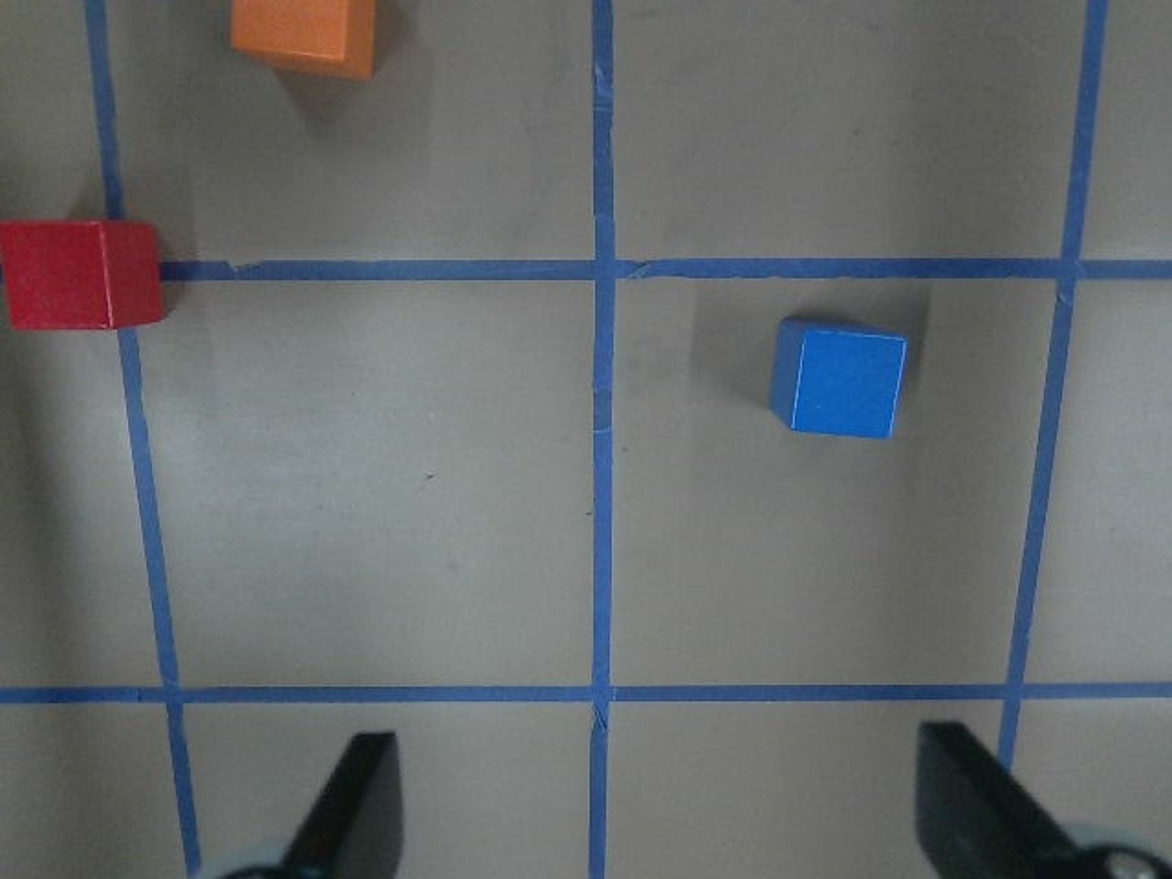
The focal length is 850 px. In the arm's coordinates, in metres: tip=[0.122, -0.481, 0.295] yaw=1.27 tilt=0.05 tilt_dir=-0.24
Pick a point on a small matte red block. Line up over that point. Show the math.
Small matte red block: at (75, 273)
Where the gripper would land: (611, 455)
Error right in the image ≈ -0.243 m
Error up in the image ≈ 0.101 m
Image right, in the arm's axes = (cos(yaw), sin(yaw)) = (cos(1.27), sin(1.27)) = (0.296, 0.955)
Image up, in the arm's axes = (-sin(yaw), cos(yaw)) = (-0.955, 0.296)
Move = error right * image right + error up * image up = -0.243 * (0.296, 0.955) + 0.101 * (-0.955, 0.296) = (-0.168, -0.202) m
Goal = tip + move = (0.122, -0.481) + (-0.168, -0.202) = (-0.046, -0.683) m
Length of the move = sqrt((-0.168)^2 + (-0.202)^2) = 0.263 m
Lined up before the move (within 0.02 m)? 0.263 >= 0.02, so no
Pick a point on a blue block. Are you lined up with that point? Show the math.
Blue block: at (835, 370)
Where the gripper would land: (611, 455)
Error right in the image ≈ 0.105 m
Error up in the image ≈ 0.047 m
Image right, in the arm's axes = (cos(yaw), sin(yaw)) = (cos(1.27), sin(1.27)) = (0.296, 0.955)
Image up, in the arm's axes = (-sin(yaw), cos(yaw)) = (-0.955, 0.296)
Move = error right * image right + error up * image up = 0.105 * (0.296, 0.955) + 0.047 * (-0.955, 0.296) = (-0.014, 0.114) m
Goal = tip + move = (0.122, -0.481) + (-0.014, 0.114) = (0.108, -0.367) m
Length of the move = sqrt((-0.014)^2 + 0.114^2) = 0.115 m
Lined up (within 0.02 m)? 0.115 >= 0.02, so no
